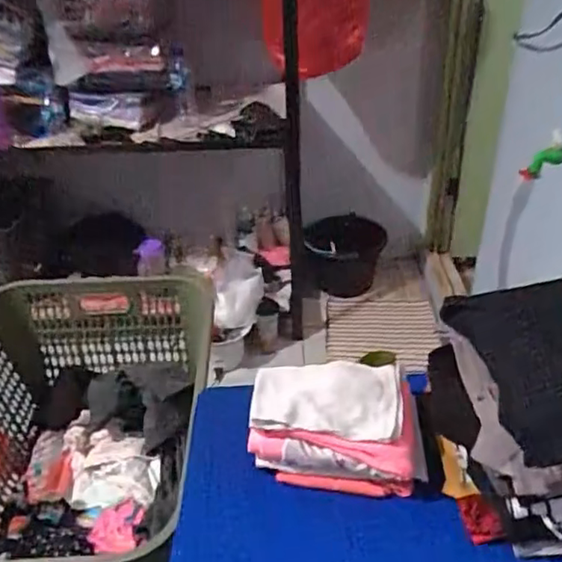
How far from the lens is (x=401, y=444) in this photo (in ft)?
2.207

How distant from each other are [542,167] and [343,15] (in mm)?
671

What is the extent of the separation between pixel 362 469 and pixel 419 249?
6.280 feet

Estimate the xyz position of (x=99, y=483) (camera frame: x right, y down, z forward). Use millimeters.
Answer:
(-324, 361, 1063)

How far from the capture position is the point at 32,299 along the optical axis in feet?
3.789

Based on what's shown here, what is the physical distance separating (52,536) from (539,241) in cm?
96.5

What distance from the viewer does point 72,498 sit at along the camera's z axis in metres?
1.067

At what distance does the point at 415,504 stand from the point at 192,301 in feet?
1.882

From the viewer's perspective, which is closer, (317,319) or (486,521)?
(486,521)

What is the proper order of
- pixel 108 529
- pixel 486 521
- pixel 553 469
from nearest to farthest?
pixel 553 469, pixel 486 521, pixel 108 529

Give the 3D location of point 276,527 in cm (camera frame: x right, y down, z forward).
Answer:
(-0.5, 30.4, 73.6)

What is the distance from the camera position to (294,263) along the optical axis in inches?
91.76

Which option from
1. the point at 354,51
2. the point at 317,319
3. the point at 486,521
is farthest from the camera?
the point at 317,319

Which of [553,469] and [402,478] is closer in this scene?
[553,469]

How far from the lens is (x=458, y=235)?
7.695 feet

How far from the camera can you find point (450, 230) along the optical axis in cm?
241.6

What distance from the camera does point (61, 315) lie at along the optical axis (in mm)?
1169

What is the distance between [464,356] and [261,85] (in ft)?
4.184

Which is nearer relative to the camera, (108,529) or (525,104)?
(108,529)

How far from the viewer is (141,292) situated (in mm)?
1126

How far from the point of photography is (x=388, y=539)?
69.1 centimetres

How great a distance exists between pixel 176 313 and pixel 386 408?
1.818ft

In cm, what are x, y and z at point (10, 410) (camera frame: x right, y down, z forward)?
(-53.7, 25.8, 118.7)
